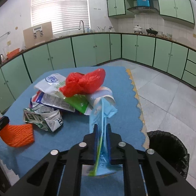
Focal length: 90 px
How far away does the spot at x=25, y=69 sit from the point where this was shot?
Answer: Maybe 109.4 centimetres.
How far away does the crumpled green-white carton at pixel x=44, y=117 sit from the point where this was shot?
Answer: Maybe 19.4 centimetres.
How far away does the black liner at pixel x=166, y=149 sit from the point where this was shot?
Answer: Maybe 33.5 centimetres.
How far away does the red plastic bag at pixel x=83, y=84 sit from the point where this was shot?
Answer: Maybe 20.3 centimetres.
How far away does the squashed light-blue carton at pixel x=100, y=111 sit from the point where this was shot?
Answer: Maybe 13.6 centimetres.
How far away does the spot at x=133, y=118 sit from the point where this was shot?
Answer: Maybe 20.6 centimetres.
